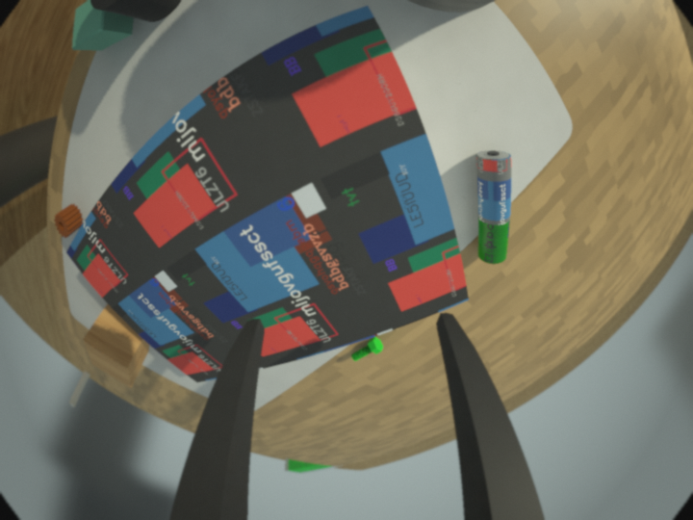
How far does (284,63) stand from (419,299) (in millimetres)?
133

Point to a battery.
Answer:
(494,204)

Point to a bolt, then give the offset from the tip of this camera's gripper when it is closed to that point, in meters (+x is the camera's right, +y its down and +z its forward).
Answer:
[366, 350], offset (0.015, 0.051, 0.107)

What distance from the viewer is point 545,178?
13.9 cm

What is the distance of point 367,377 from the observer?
0.829 ft

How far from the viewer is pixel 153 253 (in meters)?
0.117

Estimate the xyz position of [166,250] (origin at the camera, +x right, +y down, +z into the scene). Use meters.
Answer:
(-0.097, -0.005, 0.116)

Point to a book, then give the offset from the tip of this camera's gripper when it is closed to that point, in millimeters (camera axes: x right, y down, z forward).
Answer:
(280, 209), offset (-30, -48, 5)

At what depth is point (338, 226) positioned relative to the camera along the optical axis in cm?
11.5

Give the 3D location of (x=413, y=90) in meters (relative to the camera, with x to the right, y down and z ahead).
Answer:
(0.035, -0.088, 0.111)

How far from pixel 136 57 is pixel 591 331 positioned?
1.941ft

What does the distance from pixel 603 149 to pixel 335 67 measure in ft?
0.716

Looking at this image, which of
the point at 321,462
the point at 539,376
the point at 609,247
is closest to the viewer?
the point at 609,247

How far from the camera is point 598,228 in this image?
163 millimetres

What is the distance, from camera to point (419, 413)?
0.329 m

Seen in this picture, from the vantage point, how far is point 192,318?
145 millimetres

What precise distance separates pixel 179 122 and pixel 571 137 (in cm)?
23.5

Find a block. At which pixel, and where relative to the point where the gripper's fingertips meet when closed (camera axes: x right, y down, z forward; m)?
(115, 347), offset (-0.211, 0.053, 0.056)

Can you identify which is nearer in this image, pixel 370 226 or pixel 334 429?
pixel 370 226

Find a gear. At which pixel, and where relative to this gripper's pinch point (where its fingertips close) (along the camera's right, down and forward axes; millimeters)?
[68, 221], offset (-218, -56, 12)

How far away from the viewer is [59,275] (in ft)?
0.530

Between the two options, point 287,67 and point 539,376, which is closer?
point 287,67
